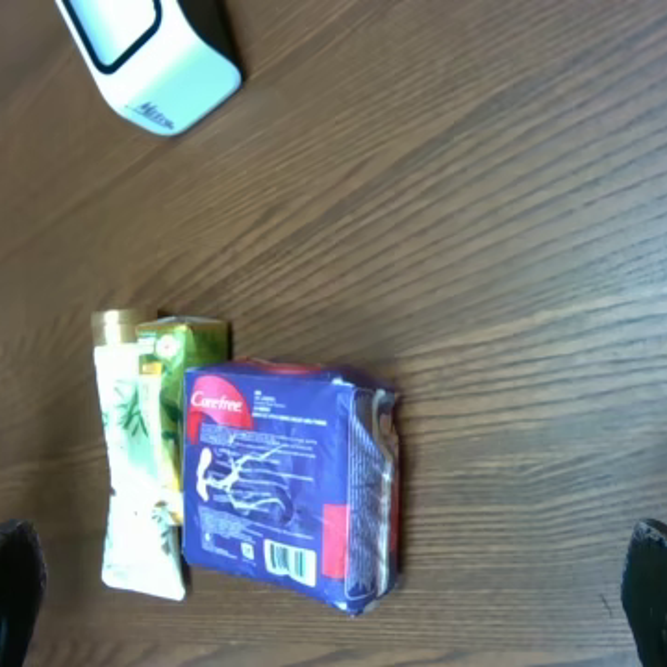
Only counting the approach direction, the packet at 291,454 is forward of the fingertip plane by 7.3 in.
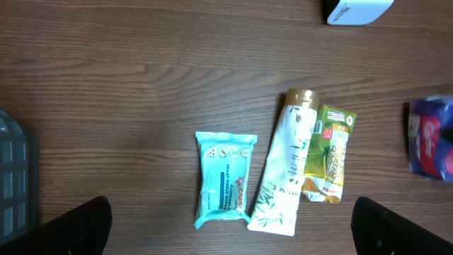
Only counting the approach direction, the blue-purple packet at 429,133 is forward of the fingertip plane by 9.2 in.
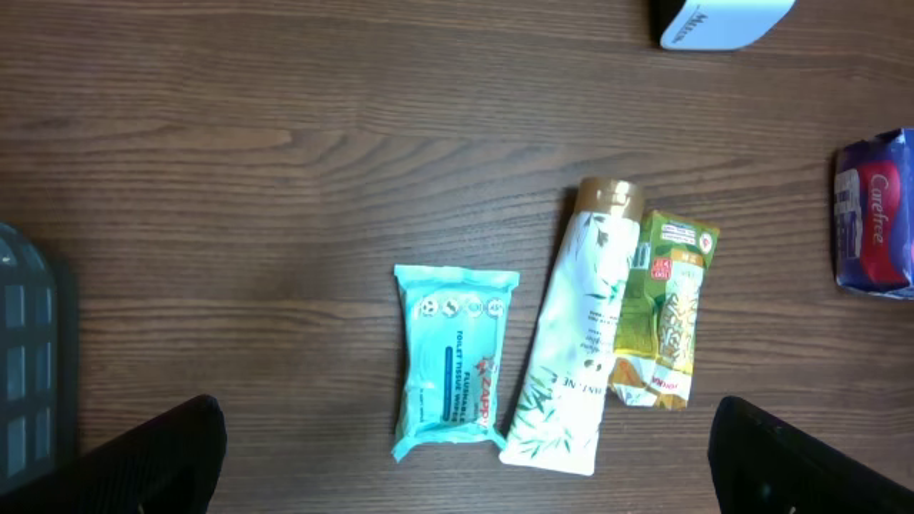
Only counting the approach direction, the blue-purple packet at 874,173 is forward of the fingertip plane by 11.0 in.
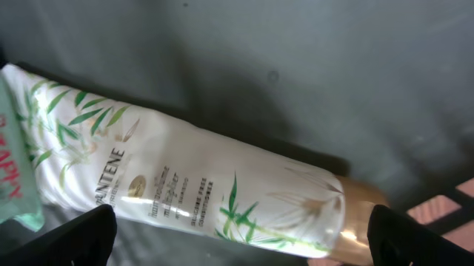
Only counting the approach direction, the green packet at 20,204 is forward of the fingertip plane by 0.7 in.
